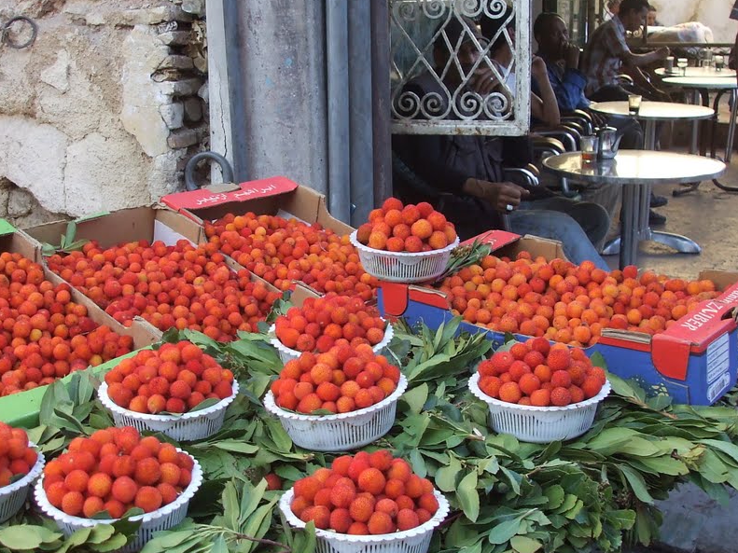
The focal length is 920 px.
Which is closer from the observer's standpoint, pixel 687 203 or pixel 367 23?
pixel 367 23

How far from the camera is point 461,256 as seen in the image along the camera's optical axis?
8.98 ft

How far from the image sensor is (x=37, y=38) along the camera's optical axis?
4.14 meters

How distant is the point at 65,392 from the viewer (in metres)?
2.10

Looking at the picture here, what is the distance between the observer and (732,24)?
16.3m

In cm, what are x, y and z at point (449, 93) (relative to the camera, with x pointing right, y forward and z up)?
(37, 423, 84)

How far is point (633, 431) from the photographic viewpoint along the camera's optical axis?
1.98 meters

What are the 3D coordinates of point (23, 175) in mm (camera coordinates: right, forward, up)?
(-1647, 4342, 481)

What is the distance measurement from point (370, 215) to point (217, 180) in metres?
1.69

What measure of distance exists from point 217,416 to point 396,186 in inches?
116

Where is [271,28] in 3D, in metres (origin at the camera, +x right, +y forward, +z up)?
(-0.40, 3.81, 1.03)

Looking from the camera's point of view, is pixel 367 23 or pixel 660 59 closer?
pixel 367 23

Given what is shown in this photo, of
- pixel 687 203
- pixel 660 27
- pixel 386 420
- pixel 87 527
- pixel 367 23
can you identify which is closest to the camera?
pixel 87 527

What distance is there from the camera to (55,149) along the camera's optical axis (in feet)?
13.9

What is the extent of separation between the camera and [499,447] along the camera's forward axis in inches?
73.5

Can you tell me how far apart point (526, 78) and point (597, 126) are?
322 cm

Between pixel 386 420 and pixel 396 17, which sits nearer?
pixel 386 420

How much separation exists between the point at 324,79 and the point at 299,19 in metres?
0.27

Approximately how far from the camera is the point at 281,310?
270 centimetres

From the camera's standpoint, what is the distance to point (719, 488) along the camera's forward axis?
1.89 metres

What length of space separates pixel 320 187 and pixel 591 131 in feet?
11.5

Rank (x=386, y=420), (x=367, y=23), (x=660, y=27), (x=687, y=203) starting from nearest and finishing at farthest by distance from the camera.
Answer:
(x=386, y=420)
(x=367, y=23)
(x=687, y=203)
(x=660, y=27)

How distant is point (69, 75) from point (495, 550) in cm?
326
